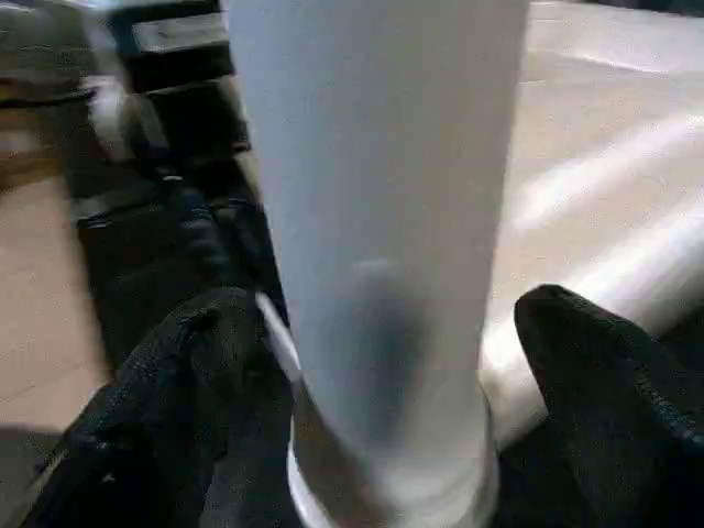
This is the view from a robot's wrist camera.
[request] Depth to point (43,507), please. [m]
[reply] 0.053 metres.
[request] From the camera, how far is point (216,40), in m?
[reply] 0.199 metres.
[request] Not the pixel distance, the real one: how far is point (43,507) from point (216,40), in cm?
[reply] 20.1 centimetres.
